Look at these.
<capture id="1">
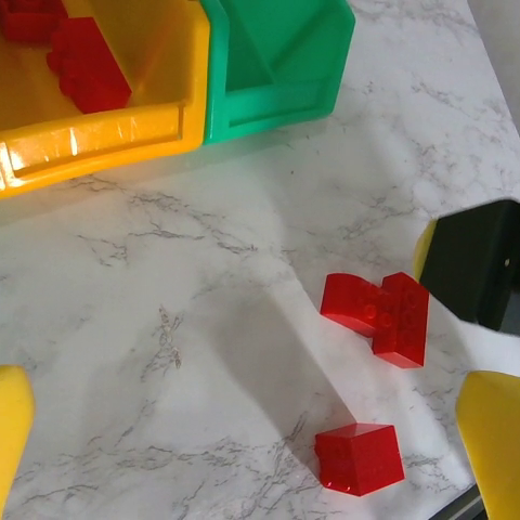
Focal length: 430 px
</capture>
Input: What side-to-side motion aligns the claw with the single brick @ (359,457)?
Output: 2.6 inches right
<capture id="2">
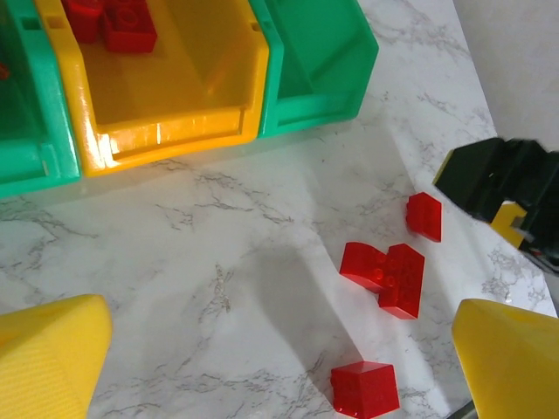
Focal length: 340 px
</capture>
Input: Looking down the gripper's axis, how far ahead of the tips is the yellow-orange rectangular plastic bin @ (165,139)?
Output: Around 5.3 inches
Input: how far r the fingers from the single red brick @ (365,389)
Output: Around 7.6 inches
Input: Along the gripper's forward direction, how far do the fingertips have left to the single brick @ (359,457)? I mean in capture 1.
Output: Around 3.4 inches
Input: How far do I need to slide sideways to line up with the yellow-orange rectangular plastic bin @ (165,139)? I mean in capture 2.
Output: 2.9 inches left
